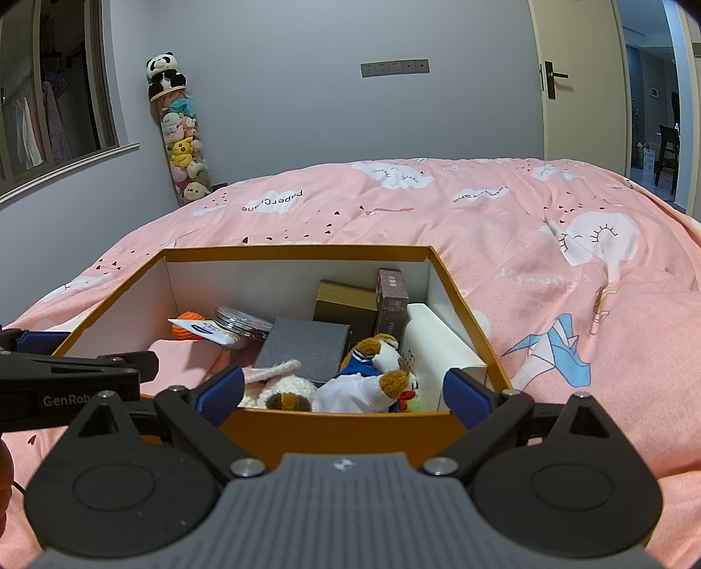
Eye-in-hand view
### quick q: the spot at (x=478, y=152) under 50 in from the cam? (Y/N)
N

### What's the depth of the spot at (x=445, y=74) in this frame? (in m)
Roughly 1.667 m from the viewpoint.

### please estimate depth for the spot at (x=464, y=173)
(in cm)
About 97.7 cm.

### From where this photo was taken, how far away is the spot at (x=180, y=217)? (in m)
Its depth is about 0.934 m.

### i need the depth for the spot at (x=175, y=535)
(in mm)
Looks like 35 mm.

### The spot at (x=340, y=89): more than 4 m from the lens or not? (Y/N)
N

